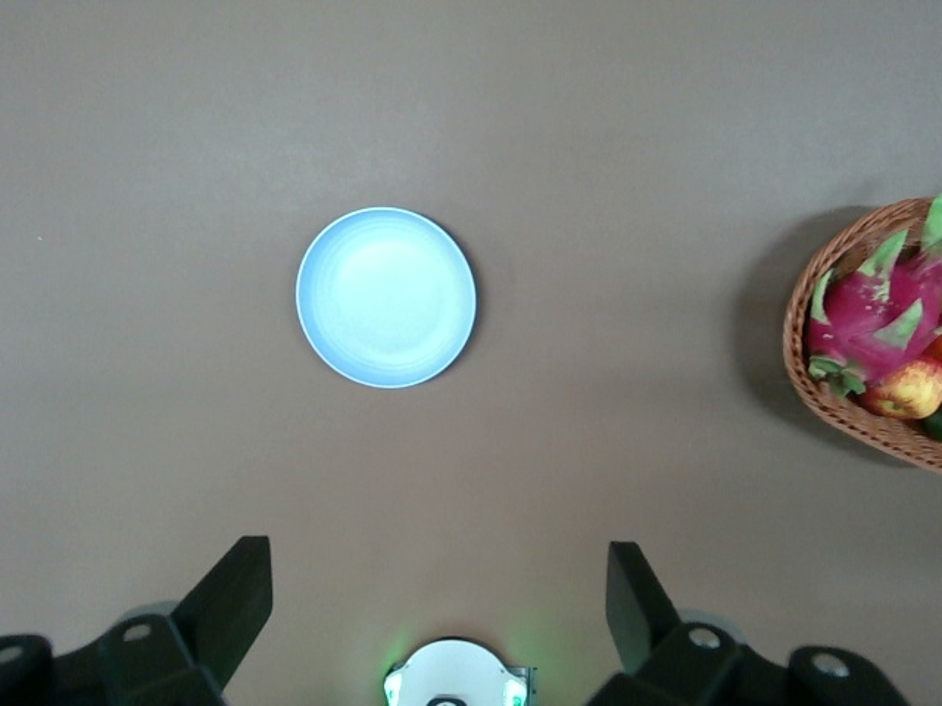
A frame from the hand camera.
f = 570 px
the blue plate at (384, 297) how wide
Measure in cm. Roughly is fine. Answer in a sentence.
The real width of the blue plate at (384, 297) is roughly 20 cm.
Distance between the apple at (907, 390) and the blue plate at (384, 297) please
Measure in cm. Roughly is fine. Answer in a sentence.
The 3D distance between the apple at (907, 390) and the blue plate at (384, 297) comes to 54 cm.
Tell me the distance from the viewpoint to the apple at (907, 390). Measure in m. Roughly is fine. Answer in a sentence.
The apple at (907, 390) lies at roughly 0.55 m from the camera.
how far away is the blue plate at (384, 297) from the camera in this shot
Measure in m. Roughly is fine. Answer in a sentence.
The distance between the lens and the blue plate at (384, 297) is 0.64 m.
